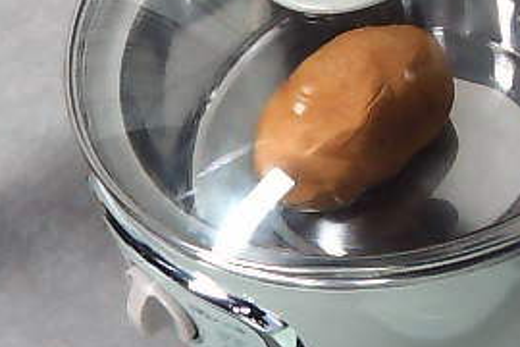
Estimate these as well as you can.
Of the steamer near (426, 332) and the orange-brown potato near (355, 116), the more distant from the viewpoint is the orange-brown potato.
The real-world width of the orange-brown potato near (355, 116) is close to 0.081 meters.
